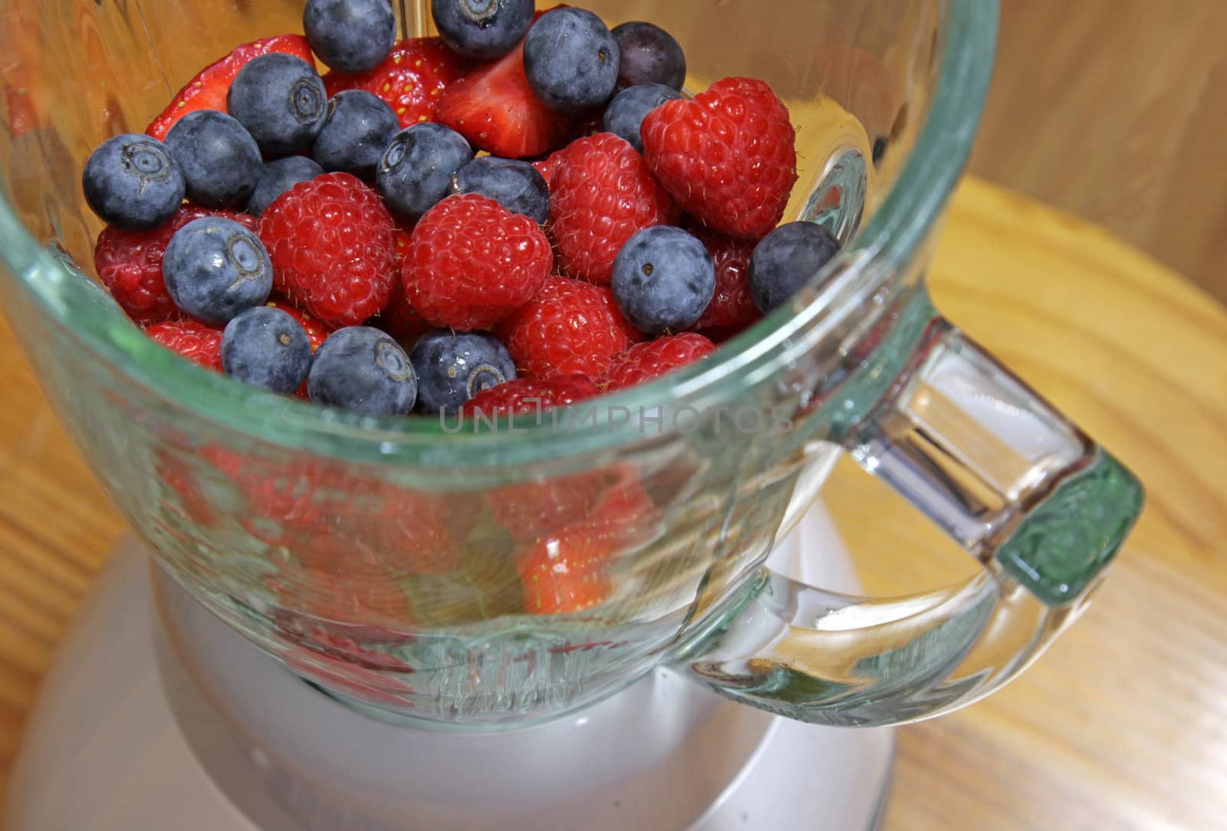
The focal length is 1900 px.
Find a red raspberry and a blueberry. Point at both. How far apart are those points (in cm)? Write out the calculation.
Red raspberry: at (145, 264), depth ≈ 28.9 cm
Blueberry: at (216, 270), depth ≈ 27.8 cm
Difference across the image ≈ 1.3 cm
Depth difference = 28.9 − 27.8 = 1.1 cm
Distance = √(difference across the image² + depth difference²) = √(1.3² + 1.1²) = 1.7 cm
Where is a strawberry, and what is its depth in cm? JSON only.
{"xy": [221, 80], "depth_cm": 30.8}
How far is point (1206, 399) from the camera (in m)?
0.41
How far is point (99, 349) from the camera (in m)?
0.22
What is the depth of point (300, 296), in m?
0.29
